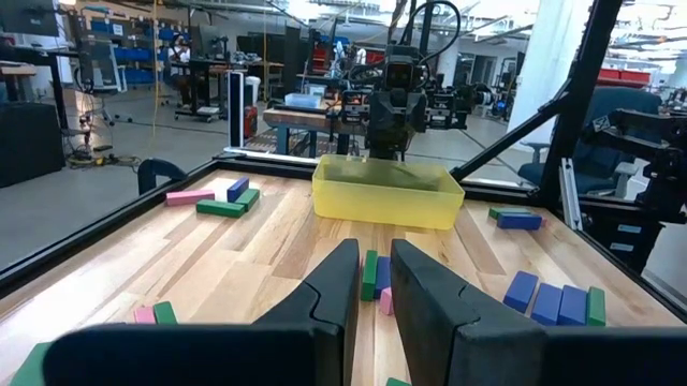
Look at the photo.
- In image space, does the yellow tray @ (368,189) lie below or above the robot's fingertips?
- above
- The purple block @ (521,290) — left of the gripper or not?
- no
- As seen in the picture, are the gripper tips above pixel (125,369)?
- yes
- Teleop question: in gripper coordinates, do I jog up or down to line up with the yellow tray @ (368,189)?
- down
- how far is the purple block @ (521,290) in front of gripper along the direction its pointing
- 25.1 centimeters
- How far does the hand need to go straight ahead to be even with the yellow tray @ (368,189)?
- 43.1 centimeters
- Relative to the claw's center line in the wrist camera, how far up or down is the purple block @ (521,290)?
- down by 18.9 centimeters
